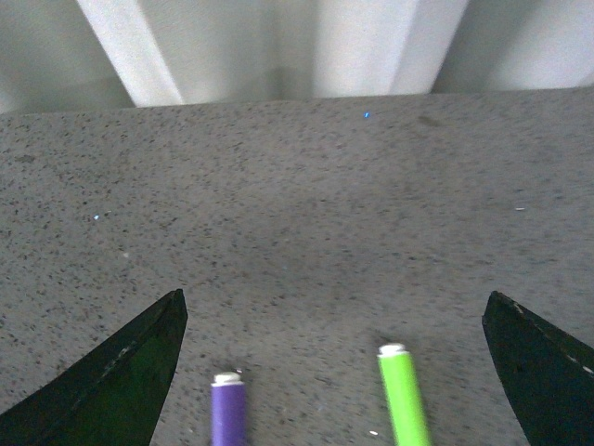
<question>Which way to the purple pen @ <229, 413> from the tool tip, left or right?</question>
<answer>left</answer>
<question>image from the wrist: is it up or down to get on the purple pen @ <229, 413></question>
<answer>down</answer>
<question>Robot, how far forward along the tool axis is the purple pen @ <229, 413> from your fingertips? Report lengths in meters. No need to be exact.</question>
<answer>about 0.03 m</answer>
